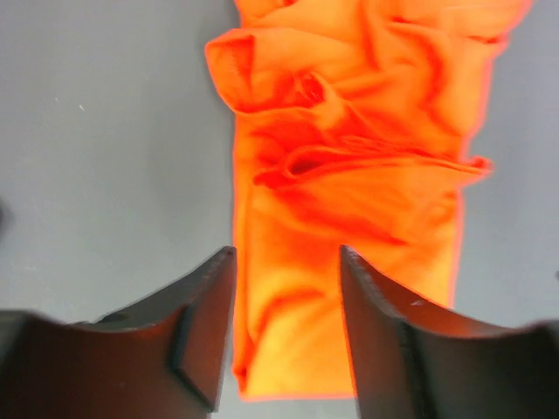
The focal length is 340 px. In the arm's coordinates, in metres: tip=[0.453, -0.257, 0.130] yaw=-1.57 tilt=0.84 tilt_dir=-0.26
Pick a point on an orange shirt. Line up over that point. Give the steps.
Orange shirt: at (355, 96)
Spot straight below the gripper: (250, 228)
Gap right in the image: about 0.071 m
Gap up in the image: about 0.091 m
Image right, in the arm's axes = (cos(yaw), sin(yaw)) = (cos(-1.57), sin(-1.57)) = (0.001, -1.000)
Image up, in the arm's axes = (-sin(yaw), cos(yaw)) = (1.000, 0.001)
Move = gap right * image right + gap up * image up = 0.071 * (0.001, -1.000) + 0.091 * (1.000, 0.001) = (0.091, -0.071) m
Goal = tip + move = (0.453, -0.257) + (0.091, -0.071) = (0.544, -0.328) m
Distance to move = sqrt(0.091^2 + (-0.071)^2) = 0.115 m
Lined up before moving (within 0.02 m)? 0.115 >= 0.02, so no
